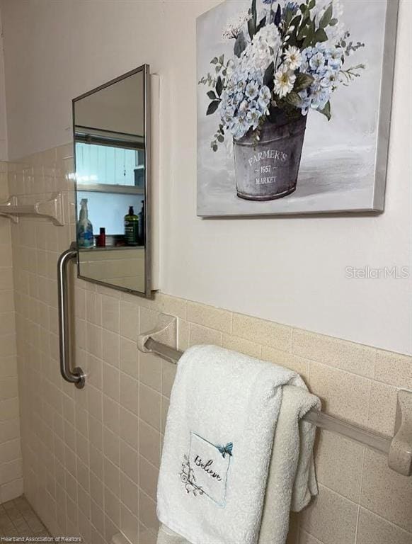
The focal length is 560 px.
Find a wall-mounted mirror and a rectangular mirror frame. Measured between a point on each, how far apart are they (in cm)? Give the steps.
Wall-mounted mirror: at (115, 181), depth ≈ 171.6 cm
Rectangular mirror frame: at (146, 181), depth ≈ 157.3 cm
Difference across the image ≈ 11.1 cm
Depth difference = 171.6 − 157.3 = 14.3 cm
Distance = √(difference across the image² + depth difference²) = √(11.1² + 14.3²) = 18.1 cm
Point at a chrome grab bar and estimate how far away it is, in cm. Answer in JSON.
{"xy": [64, 321], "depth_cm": 195.6}
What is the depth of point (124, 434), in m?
1.811
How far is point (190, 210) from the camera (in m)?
1.487
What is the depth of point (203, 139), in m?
1.391
